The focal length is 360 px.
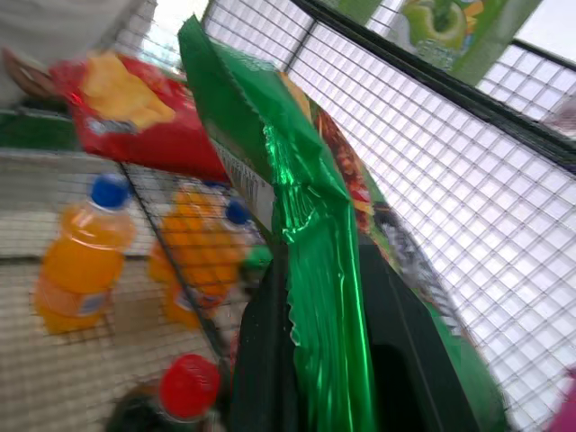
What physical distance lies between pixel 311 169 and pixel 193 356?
166 mm

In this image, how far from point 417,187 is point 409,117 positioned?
0.440 ft

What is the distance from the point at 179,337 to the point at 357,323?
14.61 inches

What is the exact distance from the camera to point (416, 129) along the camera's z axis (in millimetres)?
667

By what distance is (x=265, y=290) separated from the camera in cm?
6.6

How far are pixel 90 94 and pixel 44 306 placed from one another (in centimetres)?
19.6

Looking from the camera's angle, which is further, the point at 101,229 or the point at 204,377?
the point at 101,229

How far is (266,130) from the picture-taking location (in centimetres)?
7.4

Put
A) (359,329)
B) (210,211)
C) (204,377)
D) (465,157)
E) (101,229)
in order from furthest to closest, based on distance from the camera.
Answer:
(465,157), (210,211), (101,229), (204,377), (359,329)

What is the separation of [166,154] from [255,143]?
0.14 meters

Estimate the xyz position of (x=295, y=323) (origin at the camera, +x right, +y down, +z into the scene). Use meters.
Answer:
(0.002, 0.019, 0.061)

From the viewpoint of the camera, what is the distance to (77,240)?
274mm

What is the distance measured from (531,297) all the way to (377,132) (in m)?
0.40

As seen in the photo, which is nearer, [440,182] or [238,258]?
[238,258]

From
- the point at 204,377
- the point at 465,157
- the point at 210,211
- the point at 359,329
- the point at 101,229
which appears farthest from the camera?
the point at 465,157

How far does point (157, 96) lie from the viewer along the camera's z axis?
24.0 centimetres

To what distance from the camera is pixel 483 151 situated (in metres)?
0.58

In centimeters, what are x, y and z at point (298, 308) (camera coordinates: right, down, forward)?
(0.2, 1.6, 6.2)

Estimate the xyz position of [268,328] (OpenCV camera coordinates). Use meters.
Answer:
(-0.003, 0.020, 0.060)

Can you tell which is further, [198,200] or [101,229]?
[198,200]

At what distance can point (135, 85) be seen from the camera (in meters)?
0.24

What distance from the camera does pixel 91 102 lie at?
21.3 centimetres

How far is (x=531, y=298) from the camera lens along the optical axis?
1.831ft
